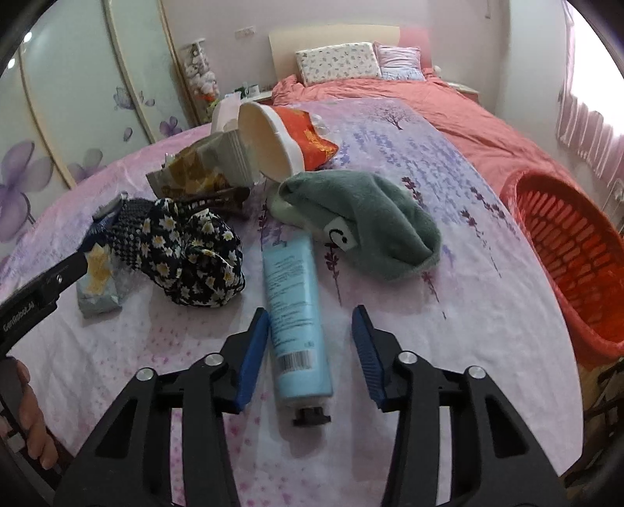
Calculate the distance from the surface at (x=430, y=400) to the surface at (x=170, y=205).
around 6.0 inches
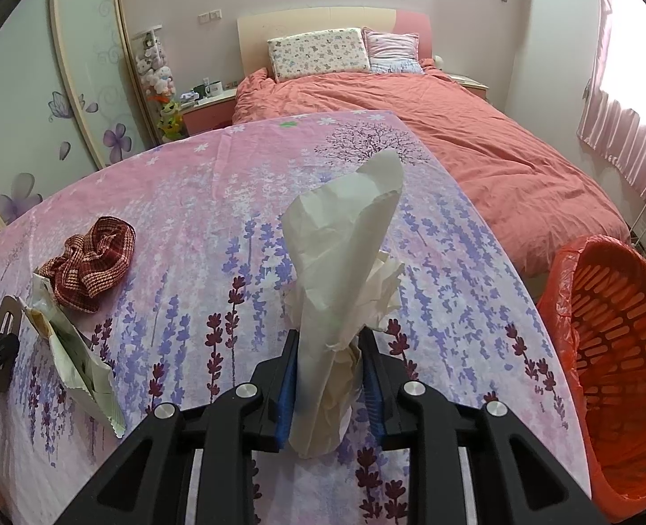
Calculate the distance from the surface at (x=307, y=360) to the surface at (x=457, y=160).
around 33.4 inches
